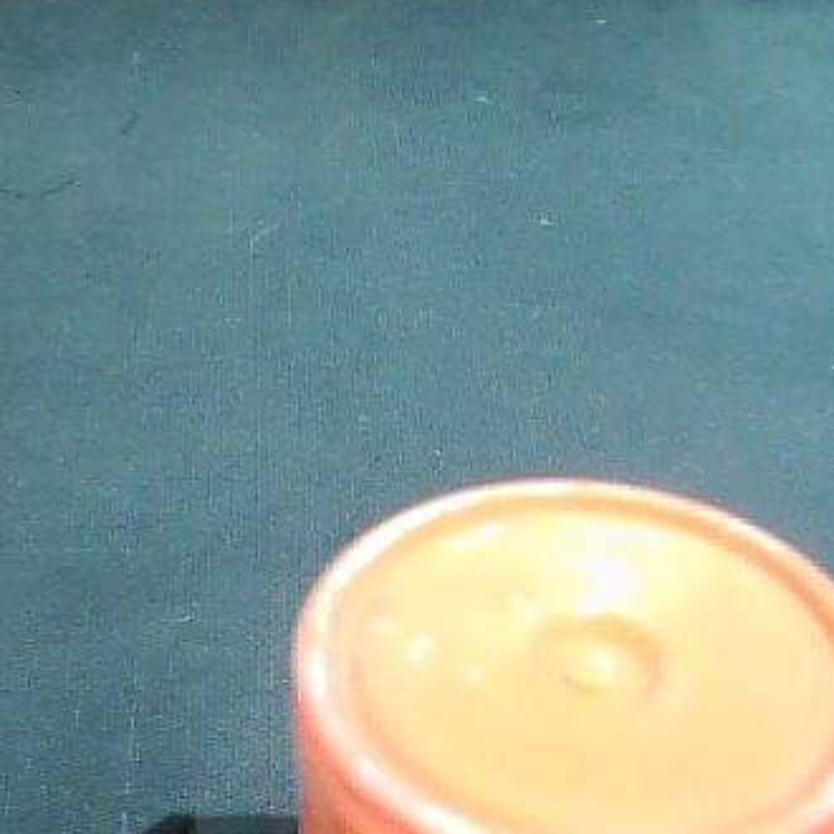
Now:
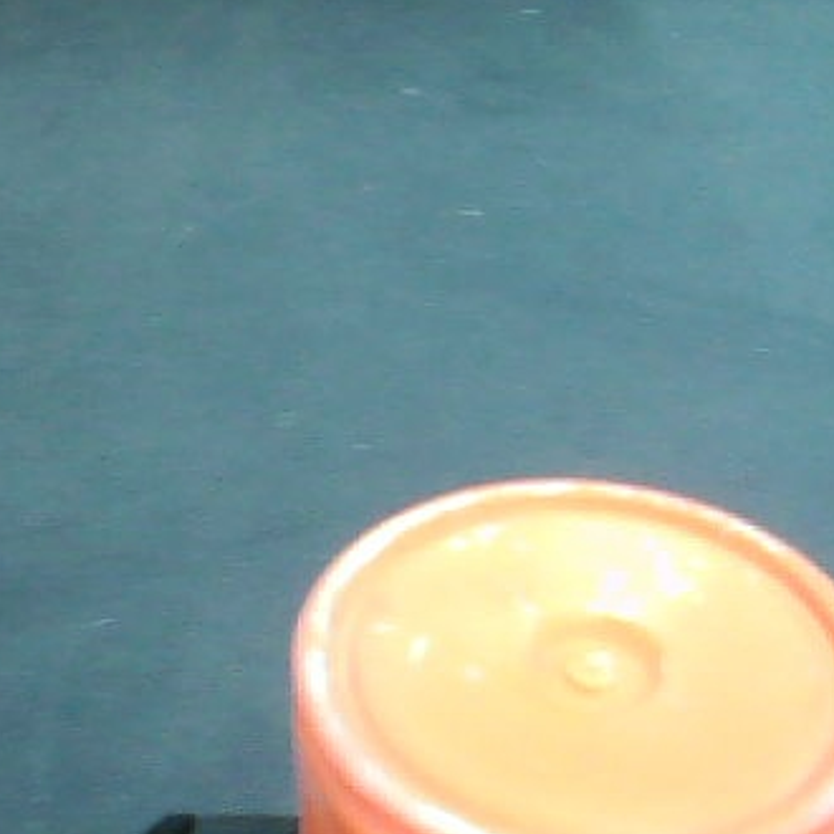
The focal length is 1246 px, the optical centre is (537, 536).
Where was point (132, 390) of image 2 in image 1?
[214, 389]
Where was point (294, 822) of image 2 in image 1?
on the gripper
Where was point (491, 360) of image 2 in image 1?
[565, 368]
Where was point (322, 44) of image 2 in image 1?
[397, 50]
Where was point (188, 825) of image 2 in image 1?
on the gripper
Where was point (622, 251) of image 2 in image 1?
[695, 263]
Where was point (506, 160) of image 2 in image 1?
[579, 170]
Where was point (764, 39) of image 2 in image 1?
out of view
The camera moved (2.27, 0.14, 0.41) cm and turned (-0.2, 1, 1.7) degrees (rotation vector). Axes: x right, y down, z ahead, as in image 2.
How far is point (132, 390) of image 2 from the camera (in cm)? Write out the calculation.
Match in image 1: (214, 389)
Lens distortion: small
Corrected for the turn = (214, 389) rotated by (0.2, -1, -1.7) degrees = (186, 394)
Disparity in x = 186 - 132 = 54 px
Pixels from centre = 186 - 537 = -351 px
Depth = (focal length * move right - pixels from centre * move ahead) / disparity = (1246 * 2.27 - (-351) * 0.41) / 54 = (2828.42 - (-143.91)) / 54 = 2972.33 / 54 = 55.0 cm
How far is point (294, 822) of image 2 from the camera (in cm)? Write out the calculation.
Match in image 1: it moves with the camera, so can't triangulate
Depth by eye ≈ 10.6 cm
